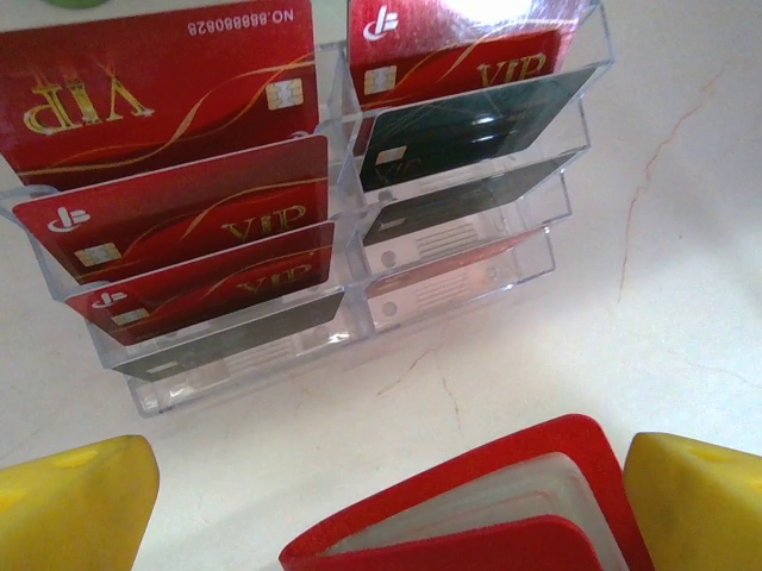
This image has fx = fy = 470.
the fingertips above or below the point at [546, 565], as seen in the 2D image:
above
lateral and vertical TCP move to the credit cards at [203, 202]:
left 6 centimeters, up 3 centimeters
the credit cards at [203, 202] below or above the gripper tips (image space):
above
